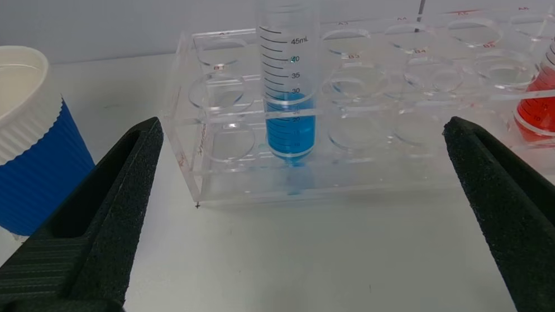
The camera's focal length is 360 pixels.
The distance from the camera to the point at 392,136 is 25.0 cm.
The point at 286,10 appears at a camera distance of 14.3 cm.
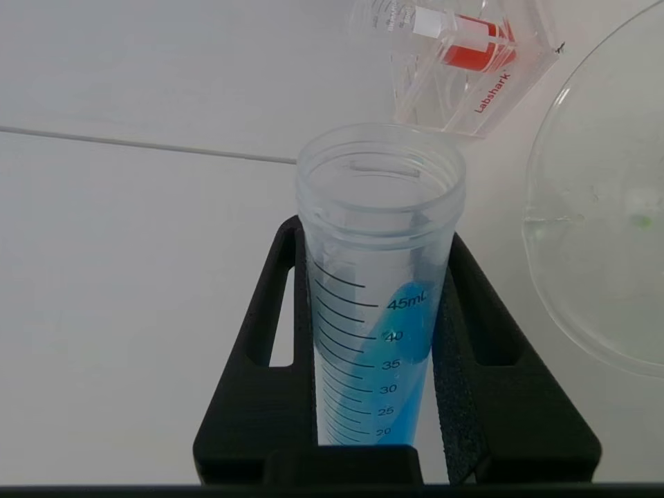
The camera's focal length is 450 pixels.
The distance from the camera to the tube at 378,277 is 9.5 cm.
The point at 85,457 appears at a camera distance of 30.3 cm.
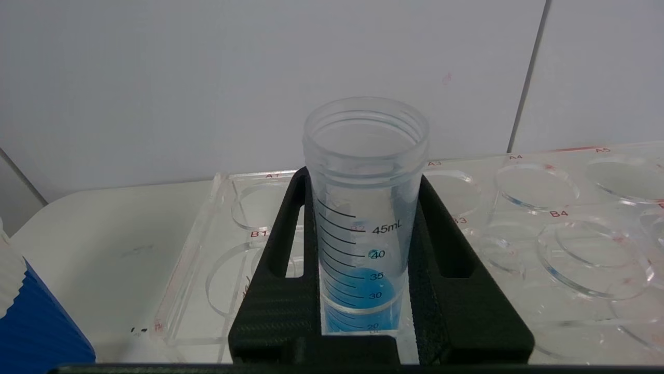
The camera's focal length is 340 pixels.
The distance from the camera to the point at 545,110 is 27.4 cm.
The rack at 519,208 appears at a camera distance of 25.1 cm.
